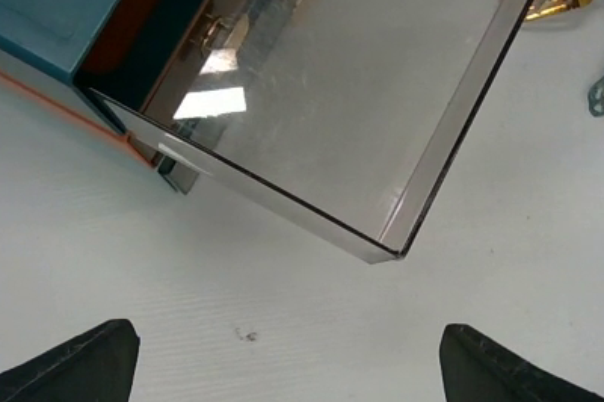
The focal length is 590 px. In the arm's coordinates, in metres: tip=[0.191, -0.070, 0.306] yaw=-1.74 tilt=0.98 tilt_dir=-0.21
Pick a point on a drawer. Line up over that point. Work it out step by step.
Drawer: pixel (354, 30)
Going straight down, the gripper lands at: (277, 328)
Offset right in the picture ≈ 0.056 m
Offset up in the picture ≈ 0.234 m
Picture right, in the arm's axes = (cos(yaw), sin(yaw)) = (cos(-1.74), sin(-1.74)) = (-0.168, -0.986)
Picture up, in the arm's axes = (-sin(yaw), cos(yaw)) = (0.986, -0.168)
Move = offset right · picture right + offset up · picture up = 0.056 · (-0.168, -0.986) + 0.234 · (0.986, -0.168) = (0.221, -0.095) m
Goal = tip + move = (0.191, -0.070) + (0.221, -0.095) = (0.412, -0.165) m
Length of the move = √(0.221² + (-0.095)²) = 0.241 m
Lined up before the move (within 0.02 m)? 0.241 ≥ 0.02, so no
